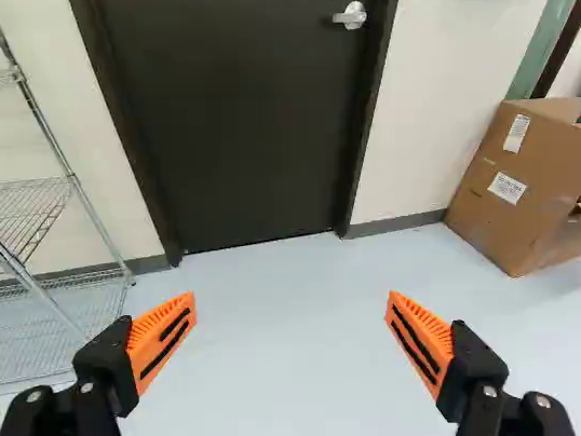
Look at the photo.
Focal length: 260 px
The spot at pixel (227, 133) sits 42 in from the camera.
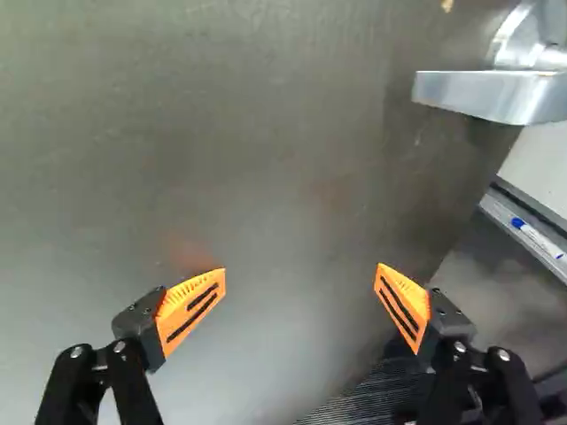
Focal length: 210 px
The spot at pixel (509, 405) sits 3 in from the camera.
